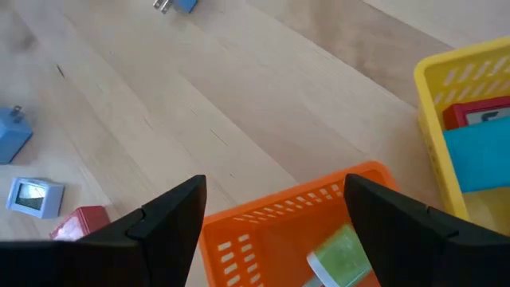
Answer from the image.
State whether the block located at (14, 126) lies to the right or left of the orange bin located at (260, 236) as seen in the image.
Left

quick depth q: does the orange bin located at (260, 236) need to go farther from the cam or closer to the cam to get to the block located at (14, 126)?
Farther

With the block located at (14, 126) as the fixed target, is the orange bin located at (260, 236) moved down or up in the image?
Up

